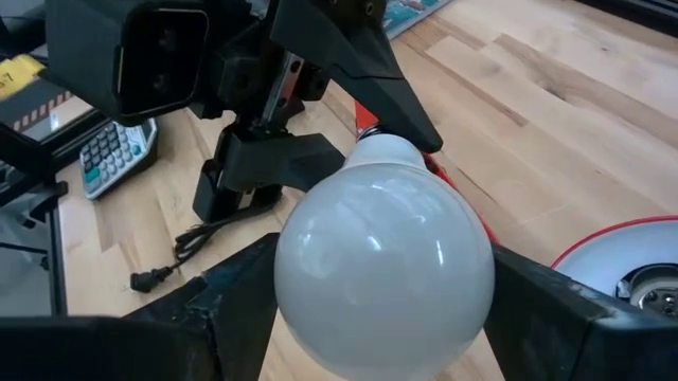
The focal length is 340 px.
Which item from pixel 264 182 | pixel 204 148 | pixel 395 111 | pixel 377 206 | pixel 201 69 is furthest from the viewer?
pixel 204 148

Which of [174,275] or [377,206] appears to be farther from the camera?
[174,275]

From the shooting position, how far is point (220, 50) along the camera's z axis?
154 mm

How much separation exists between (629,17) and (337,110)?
1.193 feet

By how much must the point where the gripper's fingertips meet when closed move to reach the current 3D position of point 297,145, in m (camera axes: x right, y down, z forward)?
(-0.036, -0.044, 0.069)

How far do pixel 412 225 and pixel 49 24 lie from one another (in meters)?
0.152

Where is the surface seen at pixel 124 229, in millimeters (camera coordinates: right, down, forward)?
(-284, 43, 436)

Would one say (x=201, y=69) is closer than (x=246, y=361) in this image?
No

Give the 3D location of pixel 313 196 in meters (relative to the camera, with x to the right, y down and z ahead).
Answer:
(-0.008, 0.000, 0.085)

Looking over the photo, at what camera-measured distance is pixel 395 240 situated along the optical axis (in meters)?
0.073

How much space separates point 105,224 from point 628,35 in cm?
68.4

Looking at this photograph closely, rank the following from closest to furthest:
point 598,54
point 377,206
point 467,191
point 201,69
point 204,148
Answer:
point 377,206, point 201,69, point 467,191, point 598,54, point 204,148

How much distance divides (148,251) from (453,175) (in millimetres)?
362

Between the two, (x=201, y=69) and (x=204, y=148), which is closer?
(x=201, y=69)

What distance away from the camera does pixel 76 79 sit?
133 mm

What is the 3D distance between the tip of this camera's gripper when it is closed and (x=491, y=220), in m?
0.246

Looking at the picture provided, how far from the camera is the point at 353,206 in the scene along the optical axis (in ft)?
0.250

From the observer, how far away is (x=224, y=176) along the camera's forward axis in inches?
7.10

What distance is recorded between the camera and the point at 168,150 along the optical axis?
1.624ft

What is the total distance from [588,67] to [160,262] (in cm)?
53.6

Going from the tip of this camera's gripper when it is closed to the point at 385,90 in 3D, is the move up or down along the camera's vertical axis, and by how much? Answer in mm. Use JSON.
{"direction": "up", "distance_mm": 59}

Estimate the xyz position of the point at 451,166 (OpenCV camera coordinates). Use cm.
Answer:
(11.1, -3.0, 36.2)

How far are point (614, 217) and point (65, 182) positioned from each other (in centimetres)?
69.4

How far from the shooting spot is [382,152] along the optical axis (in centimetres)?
11.0

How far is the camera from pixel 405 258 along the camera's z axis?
73mm

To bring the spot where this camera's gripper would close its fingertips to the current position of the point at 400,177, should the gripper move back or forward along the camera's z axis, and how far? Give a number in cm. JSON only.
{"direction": "back", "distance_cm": 2.9}

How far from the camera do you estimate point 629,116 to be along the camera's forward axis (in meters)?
0.338
